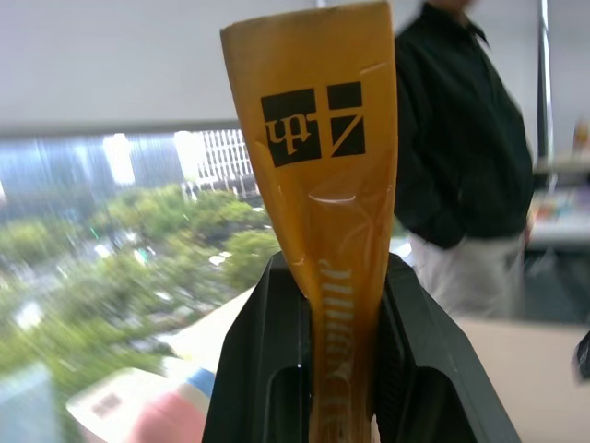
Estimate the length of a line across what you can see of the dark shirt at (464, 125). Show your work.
Real size ~ 54.5 cm
Endpoints: (464, 26), (464, 235)
Apparent size = 235 - 26 = 209 px
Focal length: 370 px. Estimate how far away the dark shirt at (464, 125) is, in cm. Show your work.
Depth = focal length * real size / apparent size = 370 * 54.5 / 209 = 96.5 cm
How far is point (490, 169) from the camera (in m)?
0.908
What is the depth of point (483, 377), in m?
0.059
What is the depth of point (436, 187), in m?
0.930
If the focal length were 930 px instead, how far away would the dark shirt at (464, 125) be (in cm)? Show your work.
Depth = focal length * real size / apparent size = 930 * 54.5 / 209 = 242.5 cm
